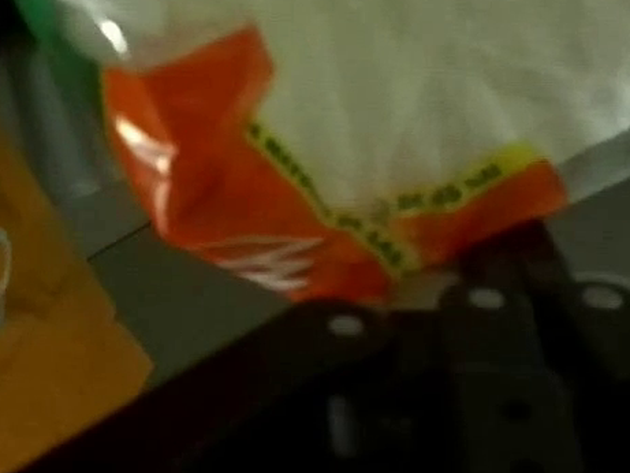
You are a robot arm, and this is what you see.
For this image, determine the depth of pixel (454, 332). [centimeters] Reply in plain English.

From the viewpoint of this photo, pixel (454, 332) is 12.1 centimeters away.

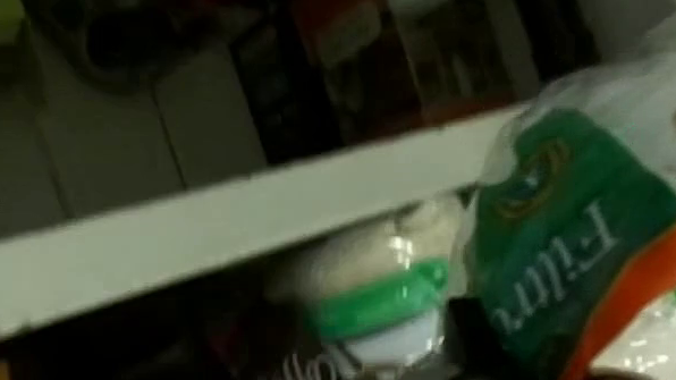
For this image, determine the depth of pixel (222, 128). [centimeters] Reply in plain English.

From the viewpoint of this photo, pixel (222, 128) is 57.4 centimeters away.

